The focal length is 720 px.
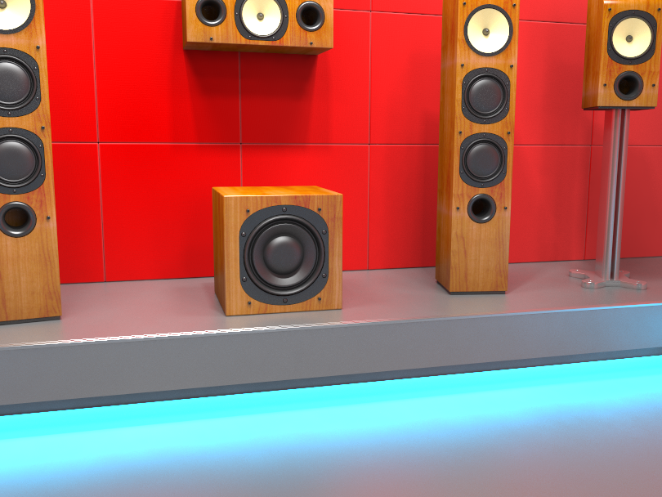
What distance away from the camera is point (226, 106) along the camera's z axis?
2.68 metres

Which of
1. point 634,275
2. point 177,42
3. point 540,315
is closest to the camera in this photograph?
point 540,315

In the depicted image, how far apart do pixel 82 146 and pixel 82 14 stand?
0.45m

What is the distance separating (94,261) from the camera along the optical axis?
2.65 m

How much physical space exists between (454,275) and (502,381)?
0.38 meters

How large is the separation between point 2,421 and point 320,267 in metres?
0.98

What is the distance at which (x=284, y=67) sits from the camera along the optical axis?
2.71 m

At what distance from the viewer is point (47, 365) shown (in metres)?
1.89

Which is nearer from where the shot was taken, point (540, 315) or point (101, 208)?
point (540, 315)

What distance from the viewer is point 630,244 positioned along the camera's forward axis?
10.5ft

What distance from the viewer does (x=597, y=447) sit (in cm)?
183

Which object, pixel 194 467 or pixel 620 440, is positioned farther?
pixel 620 440

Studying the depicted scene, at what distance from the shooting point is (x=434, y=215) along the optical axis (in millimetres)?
2947

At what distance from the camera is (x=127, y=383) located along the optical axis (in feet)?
6.40

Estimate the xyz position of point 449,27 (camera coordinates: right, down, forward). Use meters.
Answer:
(0.40, -0.75, 2.43)

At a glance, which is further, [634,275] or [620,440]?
[634,275]

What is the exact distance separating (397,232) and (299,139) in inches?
21.5

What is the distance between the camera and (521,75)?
9.68 feet

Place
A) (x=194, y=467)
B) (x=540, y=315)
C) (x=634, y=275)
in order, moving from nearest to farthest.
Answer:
(x=194, y=467) < (x=540, y=315) < (x=634, y=275)

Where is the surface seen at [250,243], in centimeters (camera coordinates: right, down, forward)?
(-24, -2, 215)

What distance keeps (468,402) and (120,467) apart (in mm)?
1001

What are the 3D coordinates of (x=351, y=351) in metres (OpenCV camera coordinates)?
(0.06, 0.30, 2.10)

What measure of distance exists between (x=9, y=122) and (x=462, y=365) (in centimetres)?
156
